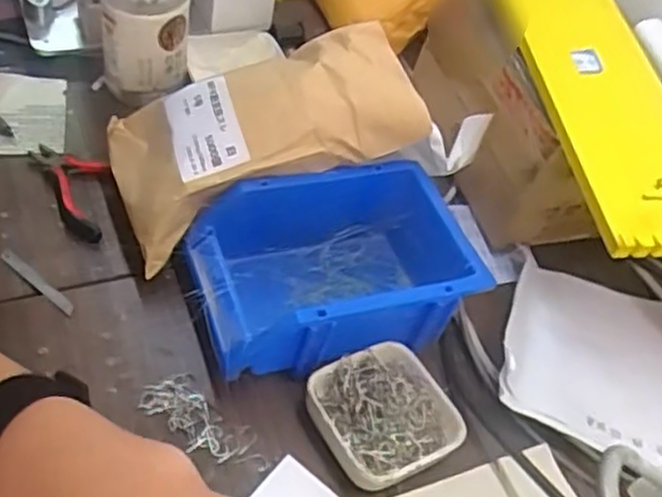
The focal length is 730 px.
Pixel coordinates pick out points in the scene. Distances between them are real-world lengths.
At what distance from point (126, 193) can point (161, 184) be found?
0.052 meters

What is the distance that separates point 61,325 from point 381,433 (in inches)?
8.98

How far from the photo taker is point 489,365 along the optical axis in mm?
547

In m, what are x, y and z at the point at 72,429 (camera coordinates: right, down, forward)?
(-0.108, 0.076, 0.297)

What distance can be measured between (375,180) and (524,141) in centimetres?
11.0

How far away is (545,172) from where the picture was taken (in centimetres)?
55.5

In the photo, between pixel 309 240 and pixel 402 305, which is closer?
pixel 402 305

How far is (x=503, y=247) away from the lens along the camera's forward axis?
24.24 inches

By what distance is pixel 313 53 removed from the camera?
1.770 feet

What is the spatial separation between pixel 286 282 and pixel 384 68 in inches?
6.68

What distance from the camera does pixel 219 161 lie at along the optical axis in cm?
51.1

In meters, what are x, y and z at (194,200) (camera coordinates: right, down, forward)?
(-0.096, -0.034, 0.512)

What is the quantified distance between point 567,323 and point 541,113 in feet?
0.518

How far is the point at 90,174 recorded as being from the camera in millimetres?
587

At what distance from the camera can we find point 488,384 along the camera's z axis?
53.9 cm

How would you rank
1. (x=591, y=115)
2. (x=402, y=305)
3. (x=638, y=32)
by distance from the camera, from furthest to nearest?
(x=638, y=32), (x=591, y=115), (x=402, y=305)

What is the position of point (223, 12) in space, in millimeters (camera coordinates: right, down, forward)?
(-112, -245, 749)

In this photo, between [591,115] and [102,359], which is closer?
[102,359]

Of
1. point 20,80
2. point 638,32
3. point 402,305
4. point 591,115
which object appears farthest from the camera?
point 20,80

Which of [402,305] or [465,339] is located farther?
[465,339]

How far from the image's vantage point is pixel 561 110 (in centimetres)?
53.5

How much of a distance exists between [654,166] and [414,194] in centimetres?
15.2

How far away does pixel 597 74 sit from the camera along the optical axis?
0.562 metres
